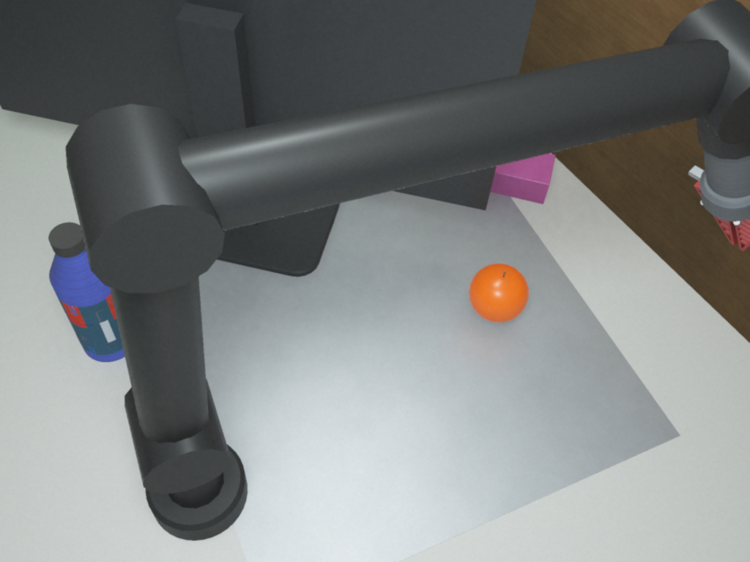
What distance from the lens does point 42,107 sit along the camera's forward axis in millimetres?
890

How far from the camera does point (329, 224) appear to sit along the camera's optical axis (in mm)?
929

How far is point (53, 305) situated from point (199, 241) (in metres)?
0.524

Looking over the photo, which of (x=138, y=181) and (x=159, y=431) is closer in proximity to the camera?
(x=138, y=181)

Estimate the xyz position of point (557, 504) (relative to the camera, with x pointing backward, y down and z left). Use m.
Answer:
(-0.755, 0.212, -0.173)

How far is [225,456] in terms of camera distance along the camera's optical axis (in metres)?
0.615

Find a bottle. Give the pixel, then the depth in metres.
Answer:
(83, 295), 0.725 metres

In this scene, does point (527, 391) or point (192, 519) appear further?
point (527, 391)

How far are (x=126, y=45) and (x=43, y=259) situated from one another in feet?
0.878

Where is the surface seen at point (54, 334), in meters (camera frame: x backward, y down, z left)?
(-0.839, 0.057, 0.338)

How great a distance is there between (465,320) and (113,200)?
1.789ft

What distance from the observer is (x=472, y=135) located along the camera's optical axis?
458 mm

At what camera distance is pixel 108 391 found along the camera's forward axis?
80.4 centimetres

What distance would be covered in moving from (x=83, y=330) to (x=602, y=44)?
84.3 cm

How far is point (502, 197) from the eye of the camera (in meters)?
0.978

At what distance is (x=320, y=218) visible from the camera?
3.062 feet

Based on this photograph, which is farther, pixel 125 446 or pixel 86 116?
pixel 86 116

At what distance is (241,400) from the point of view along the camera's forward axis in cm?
80.3
